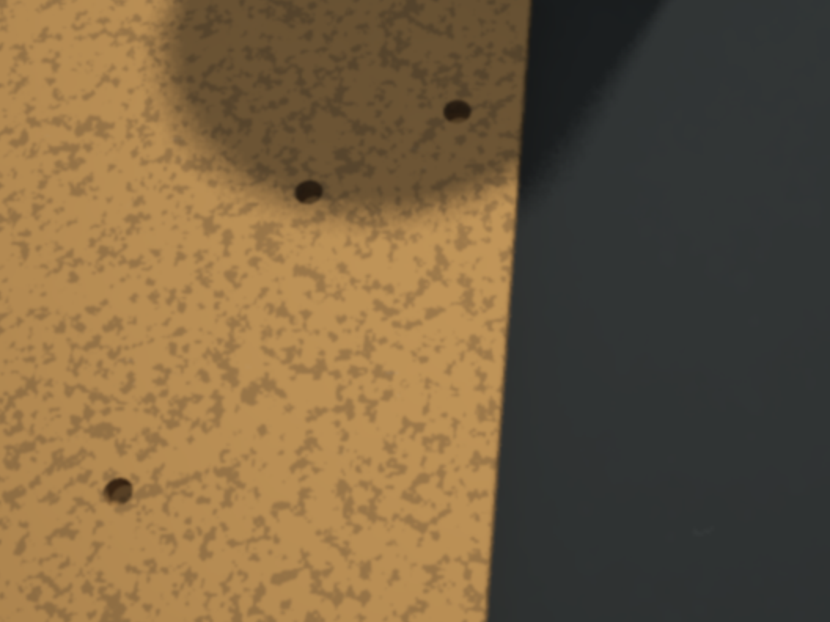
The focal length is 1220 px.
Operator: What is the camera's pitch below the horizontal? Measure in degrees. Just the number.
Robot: 63
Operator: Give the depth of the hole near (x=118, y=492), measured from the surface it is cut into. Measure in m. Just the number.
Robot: 0.005
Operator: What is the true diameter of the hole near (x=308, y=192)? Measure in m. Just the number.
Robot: 0.006
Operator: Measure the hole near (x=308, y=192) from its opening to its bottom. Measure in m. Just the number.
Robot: 0.007
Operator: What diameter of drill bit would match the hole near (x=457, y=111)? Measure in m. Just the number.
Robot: 0.007
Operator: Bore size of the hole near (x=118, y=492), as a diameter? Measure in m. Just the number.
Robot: 0.006
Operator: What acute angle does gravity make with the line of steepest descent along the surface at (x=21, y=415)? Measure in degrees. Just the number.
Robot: 90
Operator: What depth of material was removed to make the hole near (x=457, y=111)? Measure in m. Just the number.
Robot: 0.007
